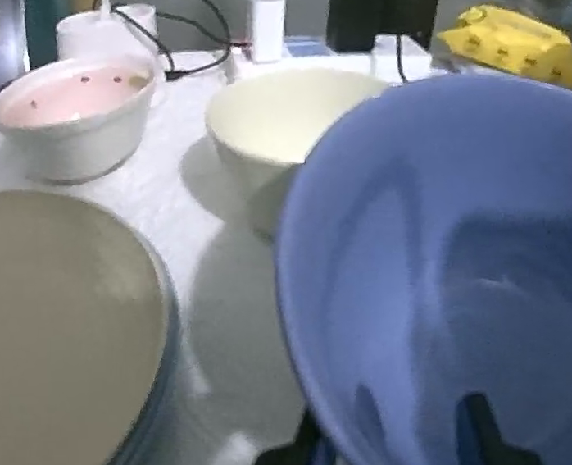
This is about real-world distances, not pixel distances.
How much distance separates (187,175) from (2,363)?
0.170 meters

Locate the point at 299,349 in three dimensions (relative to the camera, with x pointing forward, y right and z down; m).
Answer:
(0.103, 0.002, 0.024)

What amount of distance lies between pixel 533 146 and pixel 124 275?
185 millimetres

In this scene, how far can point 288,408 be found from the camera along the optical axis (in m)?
0.196

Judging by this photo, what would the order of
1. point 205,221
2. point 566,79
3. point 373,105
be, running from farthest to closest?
point 566,79 > point 205,221 > point 373,105

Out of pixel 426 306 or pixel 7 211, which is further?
pixel 7 211

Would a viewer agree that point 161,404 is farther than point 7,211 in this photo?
No

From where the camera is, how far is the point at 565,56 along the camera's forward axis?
41.6 centimetres

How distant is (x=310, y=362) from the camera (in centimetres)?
10.4

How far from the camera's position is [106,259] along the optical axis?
0.234 m

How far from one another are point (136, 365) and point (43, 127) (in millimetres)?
158

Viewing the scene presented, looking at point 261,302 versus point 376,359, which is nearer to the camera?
point 376,359

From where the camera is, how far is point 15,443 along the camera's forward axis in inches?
6.86

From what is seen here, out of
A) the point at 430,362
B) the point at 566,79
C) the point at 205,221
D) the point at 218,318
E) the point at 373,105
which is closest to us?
the point at 373,105

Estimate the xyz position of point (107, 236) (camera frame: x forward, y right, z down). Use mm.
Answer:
(237, -88, 0)

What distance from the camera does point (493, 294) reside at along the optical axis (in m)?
0.192

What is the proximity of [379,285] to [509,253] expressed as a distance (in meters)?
0.061

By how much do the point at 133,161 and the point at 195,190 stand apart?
62 millimetres

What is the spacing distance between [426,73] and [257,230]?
11.00 inches

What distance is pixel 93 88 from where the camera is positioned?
36.2 centimetres

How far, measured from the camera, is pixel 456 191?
18.7cm

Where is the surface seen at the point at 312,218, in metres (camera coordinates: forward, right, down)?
(0.135, 0.007, -0.004)

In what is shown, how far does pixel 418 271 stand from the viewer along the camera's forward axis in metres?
0.190
